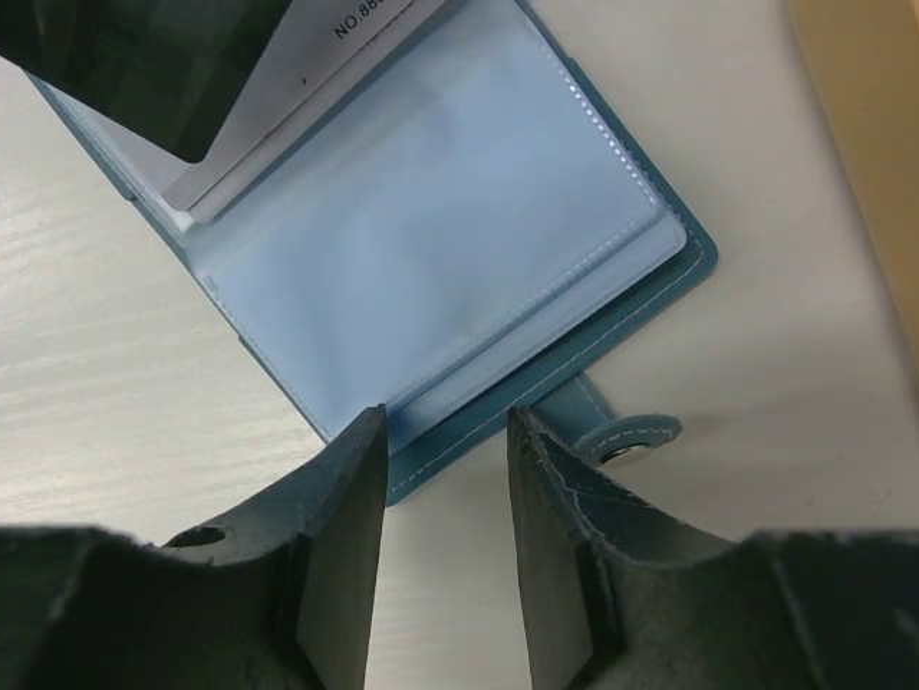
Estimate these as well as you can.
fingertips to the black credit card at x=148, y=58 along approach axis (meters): 0.026
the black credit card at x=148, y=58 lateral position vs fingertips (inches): left 2.0
